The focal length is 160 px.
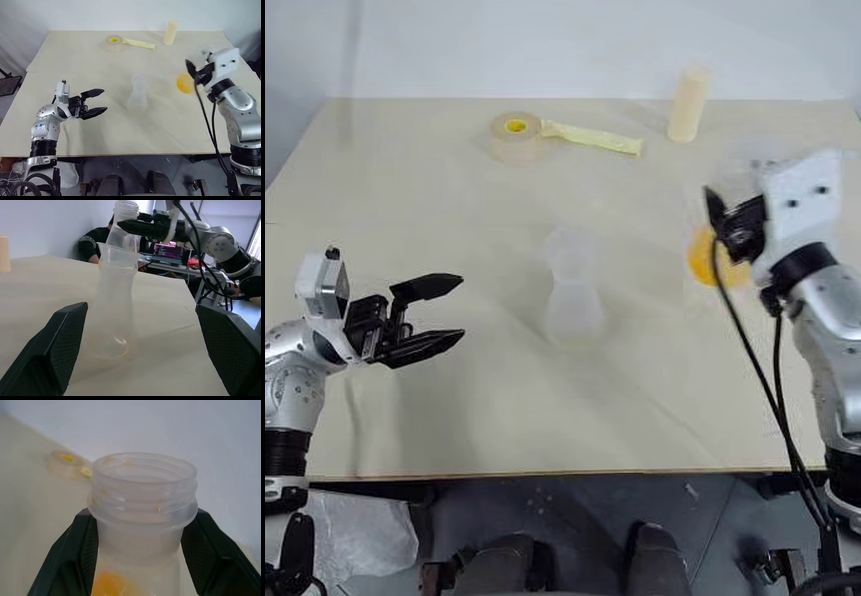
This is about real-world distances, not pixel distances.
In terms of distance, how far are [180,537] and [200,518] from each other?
1.4 centimetres

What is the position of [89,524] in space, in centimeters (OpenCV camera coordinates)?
(-1.7, 1.1, 7.0)

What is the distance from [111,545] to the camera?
3.07 inches

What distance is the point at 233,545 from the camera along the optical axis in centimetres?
6.2

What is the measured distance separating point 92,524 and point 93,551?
0.48 inches

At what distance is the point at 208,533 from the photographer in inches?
2.57

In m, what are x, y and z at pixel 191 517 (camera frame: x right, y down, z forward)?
(0.029, 0.009, 0.073)

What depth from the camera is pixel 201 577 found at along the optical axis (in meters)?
0.068

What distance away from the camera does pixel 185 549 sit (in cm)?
8.0

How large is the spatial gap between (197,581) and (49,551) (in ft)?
0.210

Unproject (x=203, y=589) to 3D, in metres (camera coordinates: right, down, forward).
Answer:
(0.031, 0.038, 0.067)

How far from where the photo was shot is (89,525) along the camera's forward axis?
0.226 ft

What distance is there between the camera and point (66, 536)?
6.4 centimetres

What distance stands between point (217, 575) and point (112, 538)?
4.6cm

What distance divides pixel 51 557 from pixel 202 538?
0.060 m

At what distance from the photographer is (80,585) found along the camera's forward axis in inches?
2.52

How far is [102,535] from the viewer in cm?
7.7
